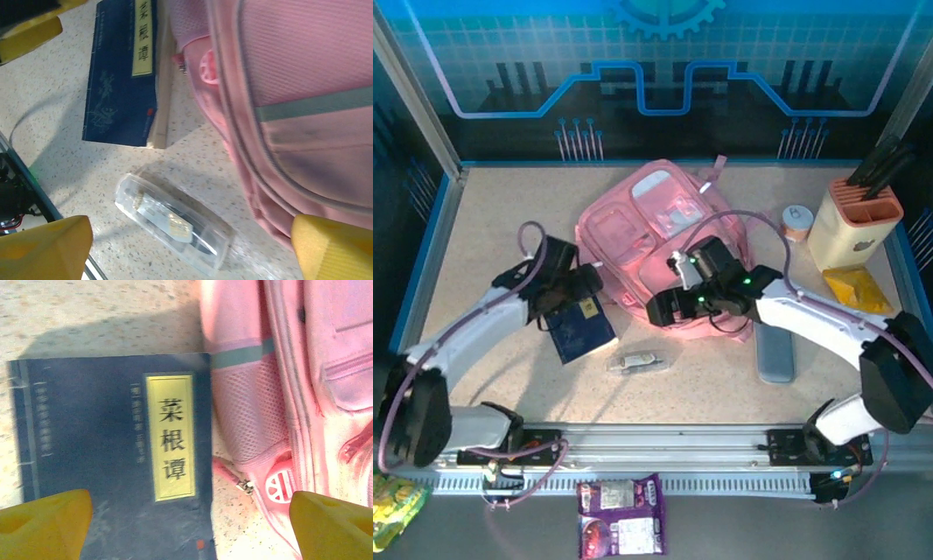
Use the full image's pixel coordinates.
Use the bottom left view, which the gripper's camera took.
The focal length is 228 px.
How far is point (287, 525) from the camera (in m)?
0.189
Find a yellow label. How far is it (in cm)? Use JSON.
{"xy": [169, 437], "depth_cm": 16.4}
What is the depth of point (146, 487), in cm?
16.5
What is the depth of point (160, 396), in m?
0.158
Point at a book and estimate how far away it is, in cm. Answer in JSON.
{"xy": [111, 455], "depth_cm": 15.8}
